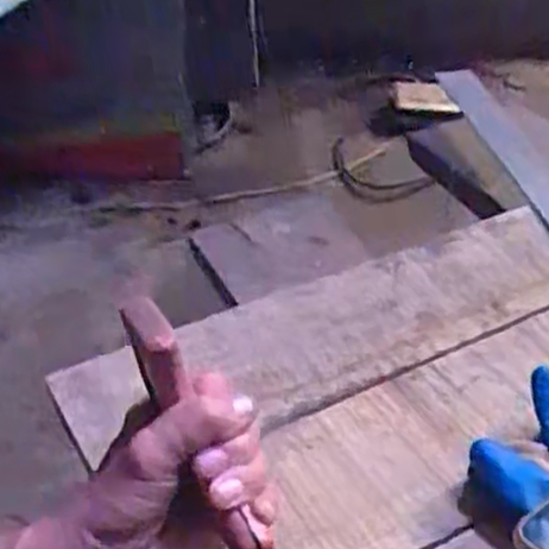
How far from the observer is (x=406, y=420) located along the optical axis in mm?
544

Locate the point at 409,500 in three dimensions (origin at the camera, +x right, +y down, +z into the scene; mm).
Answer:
(79, 133, 491)

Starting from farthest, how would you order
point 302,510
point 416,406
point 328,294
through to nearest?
point 328,294, point 416,406, point 302,510

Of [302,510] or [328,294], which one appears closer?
[302,510]

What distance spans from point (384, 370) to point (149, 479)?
21.8 centimetres

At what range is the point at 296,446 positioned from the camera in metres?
0.531

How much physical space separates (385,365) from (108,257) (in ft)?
2.785

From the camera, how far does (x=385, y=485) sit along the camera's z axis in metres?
0.498

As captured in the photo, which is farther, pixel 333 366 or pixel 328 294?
pixel 328 294

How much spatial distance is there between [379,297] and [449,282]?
58 mm

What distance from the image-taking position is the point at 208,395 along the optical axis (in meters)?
0.442

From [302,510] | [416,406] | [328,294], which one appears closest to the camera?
[302,510]

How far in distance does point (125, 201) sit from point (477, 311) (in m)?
1.039

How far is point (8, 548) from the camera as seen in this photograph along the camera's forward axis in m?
0.428

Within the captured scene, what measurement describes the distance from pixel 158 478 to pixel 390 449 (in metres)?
0.166

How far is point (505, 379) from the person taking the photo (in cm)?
56.7

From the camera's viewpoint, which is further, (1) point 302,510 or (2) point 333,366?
(2) point 333,366

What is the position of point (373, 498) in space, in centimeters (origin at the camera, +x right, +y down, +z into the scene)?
(5.8, 13.1, 49.1)

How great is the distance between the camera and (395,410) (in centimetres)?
55.3

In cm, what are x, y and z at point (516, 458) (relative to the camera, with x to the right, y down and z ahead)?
(13.7, 10.3, 46.8)

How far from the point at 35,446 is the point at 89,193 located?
1.367 ft

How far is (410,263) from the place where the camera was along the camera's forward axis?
67.1 cm

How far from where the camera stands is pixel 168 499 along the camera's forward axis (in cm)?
42.1
